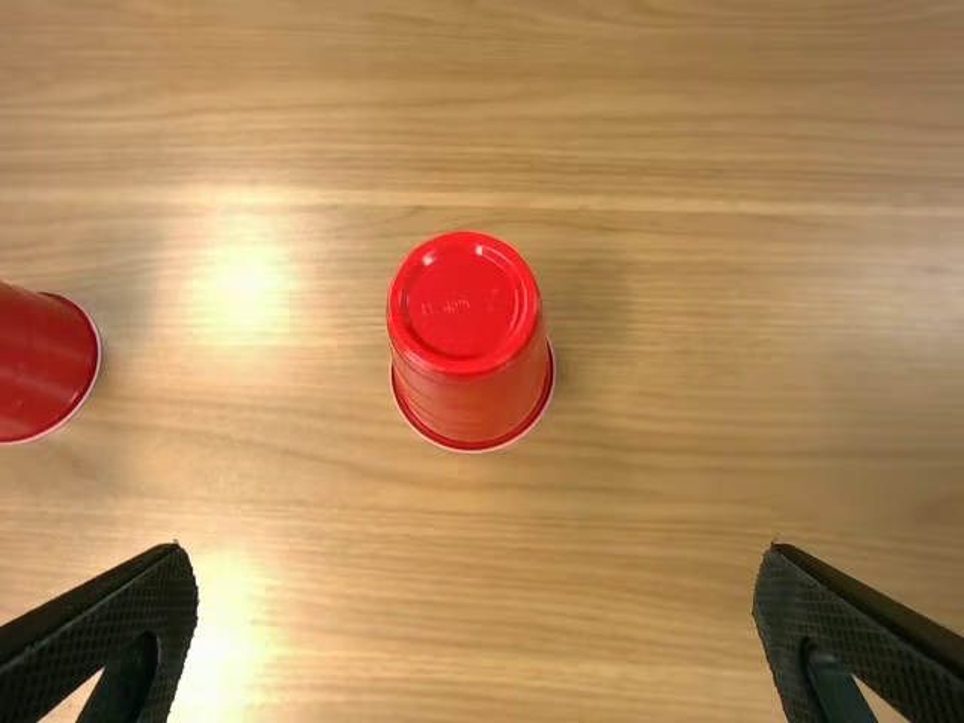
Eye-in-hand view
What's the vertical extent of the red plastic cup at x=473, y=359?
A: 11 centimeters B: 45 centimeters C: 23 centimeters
A
